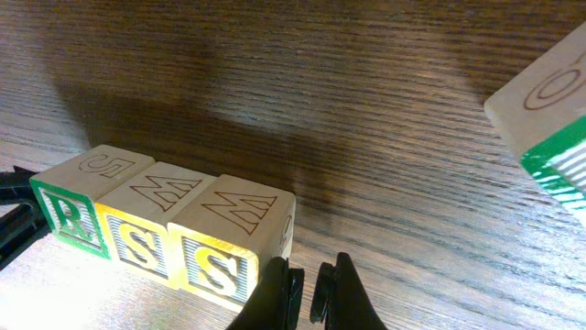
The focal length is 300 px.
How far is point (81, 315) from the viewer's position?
0.24m

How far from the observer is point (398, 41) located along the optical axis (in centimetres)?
7.3

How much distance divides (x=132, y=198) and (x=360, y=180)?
7.4 cm

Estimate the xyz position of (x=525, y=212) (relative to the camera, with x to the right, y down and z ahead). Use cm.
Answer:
(6.4, 1.3, 8.0)

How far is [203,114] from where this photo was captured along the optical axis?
103 mm

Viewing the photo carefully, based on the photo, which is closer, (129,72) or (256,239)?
(256,239)

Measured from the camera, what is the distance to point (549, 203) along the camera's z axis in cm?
7.7

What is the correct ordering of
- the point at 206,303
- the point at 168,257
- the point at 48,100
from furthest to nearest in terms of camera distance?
the point at 206,303, the point at 48,100, the point at 168,257

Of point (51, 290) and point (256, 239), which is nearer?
point (256, 239)

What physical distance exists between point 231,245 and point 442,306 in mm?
79

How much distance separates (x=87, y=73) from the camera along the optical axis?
11.5 cm

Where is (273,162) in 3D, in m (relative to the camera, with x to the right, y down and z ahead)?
(-0.006, -0.001, 0.102)

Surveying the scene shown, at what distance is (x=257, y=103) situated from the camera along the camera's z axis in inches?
3.71

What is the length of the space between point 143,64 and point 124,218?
0.05 m

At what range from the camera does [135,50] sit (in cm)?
10.2

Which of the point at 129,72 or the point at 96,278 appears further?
the point at 96,278

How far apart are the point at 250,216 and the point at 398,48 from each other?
0.205 ft

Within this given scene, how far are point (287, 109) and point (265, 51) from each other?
1.8cm

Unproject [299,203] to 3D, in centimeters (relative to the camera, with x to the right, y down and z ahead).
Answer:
(0.3, 1.4, 10.6)

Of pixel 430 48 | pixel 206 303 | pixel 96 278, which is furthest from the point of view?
pixel 96 278

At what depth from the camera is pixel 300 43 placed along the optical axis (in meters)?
0.08

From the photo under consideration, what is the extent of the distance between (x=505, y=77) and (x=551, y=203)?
1.44 inches

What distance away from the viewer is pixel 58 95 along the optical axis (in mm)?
126
